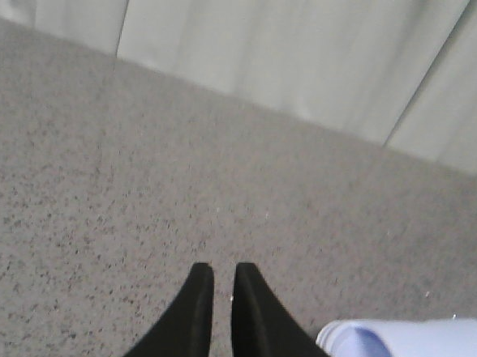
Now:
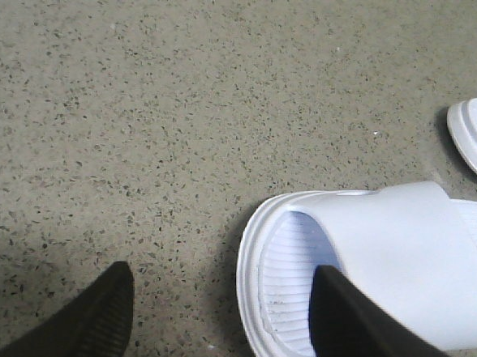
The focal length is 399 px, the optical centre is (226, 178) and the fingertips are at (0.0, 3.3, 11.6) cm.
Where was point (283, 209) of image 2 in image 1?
[345, 326]
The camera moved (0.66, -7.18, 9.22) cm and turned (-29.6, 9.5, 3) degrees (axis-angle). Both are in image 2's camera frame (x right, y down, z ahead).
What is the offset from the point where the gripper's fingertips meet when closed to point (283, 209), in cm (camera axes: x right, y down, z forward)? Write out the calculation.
Same point in image 1: (345, 326)
Lens distortion: small
Without the rotation = (345, 326) rotated by (29.6, -9.5, -3) degrees = (272, 107)
Disparity in y = 107 - 209 = -102 px
Pixels from centre = 107 - 178 = -71 px
Depth = (focal length × move down - pixels from centre × move ahead) / disparity = (399 × (-7.18) - (-71) × 9.22) / (-102) = (-2864.82 - (-654.62)) / (-102) = -2210.2 / (-102) = 21.7 cm
Right of the camera = (x - centre x) × depth / focal length = (283 - 226) × 21.7 / 399 = 3.1 cm
Down from the camera = (y - centre y) × depth / focal length = (209 - 178) × 21.7 / 399 = 1.7 cm
Offset = (right, down, depth) - fingertips = (3.1, 1.7, 21.7) - (0.0, 3.3, 11.6) = (3.1, -1.6, 10.1) cm
Is that point where the fingertips would close? no
